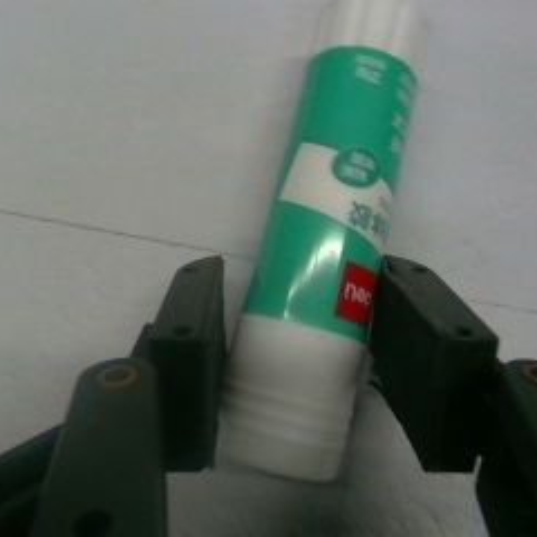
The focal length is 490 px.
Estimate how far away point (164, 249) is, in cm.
11.5
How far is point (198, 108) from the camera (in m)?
0.121
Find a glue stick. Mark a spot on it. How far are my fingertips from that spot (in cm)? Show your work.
Where the fingertips would meet: at (294, 296), depth ≈ 11.2 cm
Glue stick: at (291, 374), depth ≈ 7.9 cm
Forward = object depth - fingertip depth = 7.9 - 11.2 = -3.3 cm
Right of the fingertips ≈ -0.3 cm
Down from the fingertips ≈ 1.1 cm
Total distance = √(forward² + right² + down²) = √((-3.3)² + (-0.3)² + 1.1²) = 3.5 cm
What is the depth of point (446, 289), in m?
0.080
